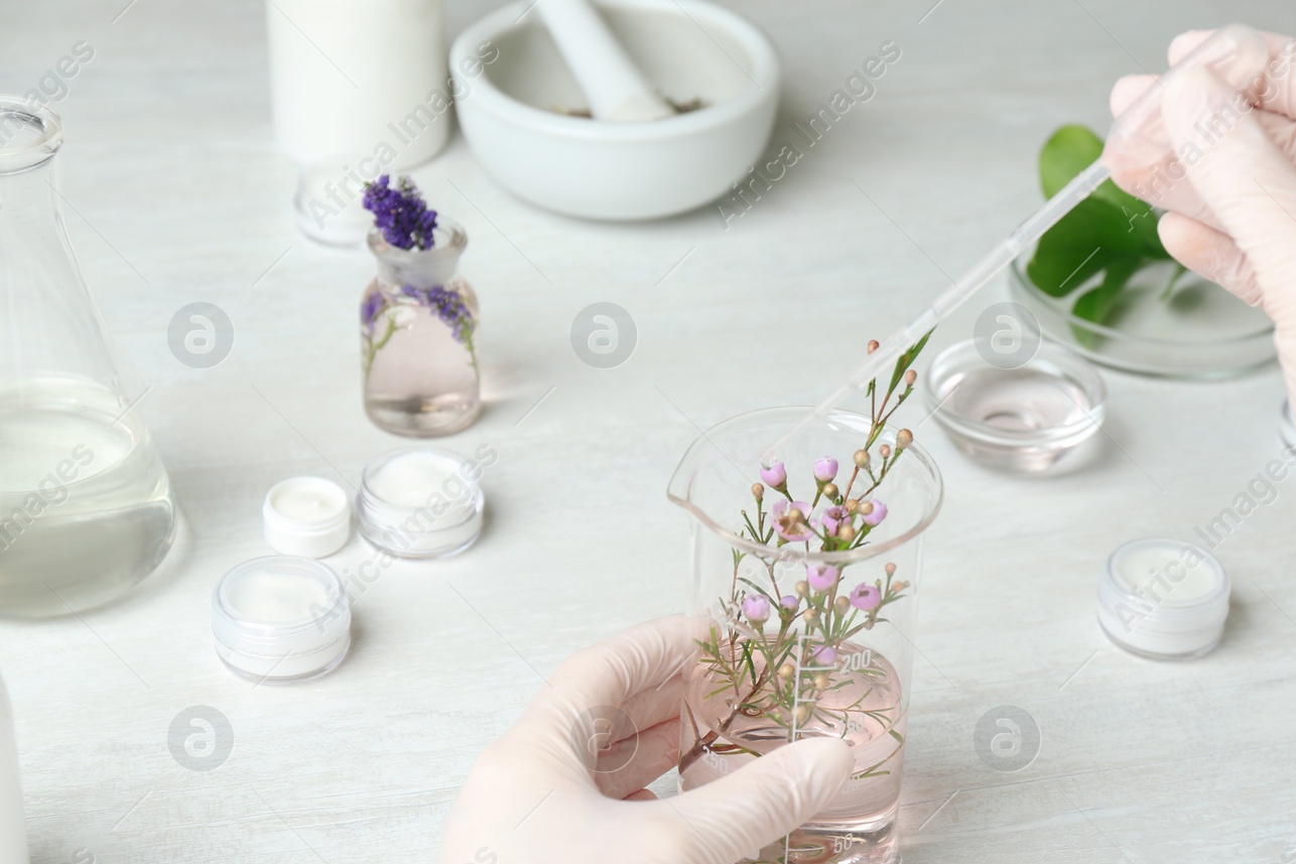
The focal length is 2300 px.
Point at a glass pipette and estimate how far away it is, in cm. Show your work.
Position in the image: (1139, 153)
Edges: (766, 454), (1255, 32)
Size in pixels = sqrt((1255 - 766)^2 + (454 - 32)^2) = 646 px
True size ≈ 15.7 cm
Depth = focal length * true size / size in pixels = 2300 * 15.7 / 646 = 55.9 cm
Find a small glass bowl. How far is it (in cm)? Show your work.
Position in the image: (1160, 328)
Edges: (1015, 295), (1276, 344)
Size in pixels = sqrt((1276 - 1015)^2 + (344 - 295)^2) = 266 px
True size ≈ 8.3 cm
Depth = focal length * true size / size in pixels = 2300 * 8.3 / 266 = 71.8 cm
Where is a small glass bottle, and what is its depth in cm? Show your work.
Position in the image: (419, 339)
Edges: (423, 436), (437, 221)
Size in pixels = sqrt((437 - 423)^2 + (436 - 221)^2) = 215 px
True size ≈ 6.1 cm
Depth = focal length * true size / size in pixels = 2300 * 6.1 / 215 = 65.3 cm
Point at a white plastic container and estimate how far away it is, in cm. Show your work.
Position in the image: (281, 620)
Edges: (214, 618), (351, 621)
Size in pixels = sqrt((351 - 214)^2 + (621 - 618)^2) = 137 px
True size ≈ 3.5 cm
Depth = focal length * true size / size in pixels = 2300 * 3.5 / 137 = 58.8 cm
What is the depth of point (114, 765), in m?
0.559
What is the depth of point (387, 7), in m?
0.726
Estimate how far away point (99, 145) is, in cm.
76.9
